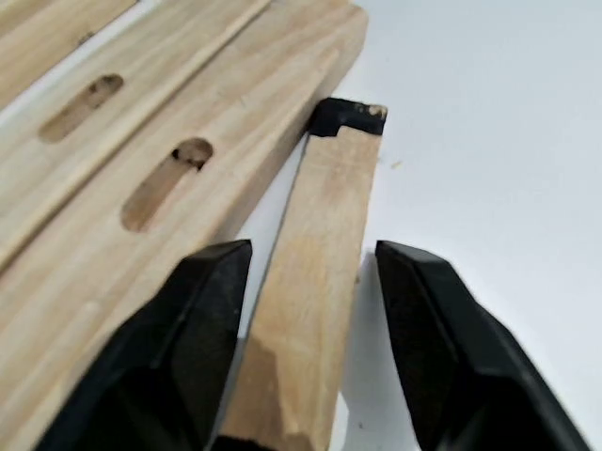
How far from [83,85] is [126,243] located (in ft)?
0.272

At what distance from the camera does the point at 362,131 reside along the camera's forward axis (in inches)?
4.66

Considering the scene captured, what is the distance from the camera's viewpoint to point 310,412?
0.074 meters

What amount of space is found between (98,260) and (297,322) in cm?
6.4

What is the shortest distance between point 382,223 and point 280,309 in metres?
0.054

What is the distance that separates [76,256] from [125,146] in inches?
1.76

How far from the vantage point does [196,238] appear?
9.0 centimetres

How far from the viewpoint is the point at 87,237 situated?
9.1cm

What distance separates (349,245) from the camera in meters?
0.097

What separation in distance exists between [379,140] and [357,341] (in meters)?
0.078

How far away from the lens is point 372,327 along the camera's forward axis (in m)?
0.098

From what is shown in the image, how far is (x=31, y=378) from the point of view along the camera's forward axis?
0.244ft

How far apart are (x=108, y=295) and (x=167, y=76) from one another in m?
0.093

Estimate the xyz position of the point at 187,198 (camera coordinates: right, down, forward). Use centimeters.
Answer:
(-4.0, -1.4, 9.6)

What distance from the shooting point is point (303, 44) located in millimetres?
128

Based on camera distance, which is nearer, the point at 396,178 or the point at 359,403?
the point at 359,403

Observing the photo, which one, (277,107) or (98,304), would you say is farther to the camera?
(277,107)

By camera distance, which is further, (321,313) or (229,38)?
(229,38)

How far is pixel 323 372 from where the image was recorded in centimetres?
7.8

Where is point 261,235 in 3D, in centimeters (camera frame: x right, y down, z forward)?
(-1.7, -0.2, 11.4)

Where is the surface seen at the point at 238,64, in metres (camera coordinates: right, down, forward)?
(-0.029, -0.076, 0.124)
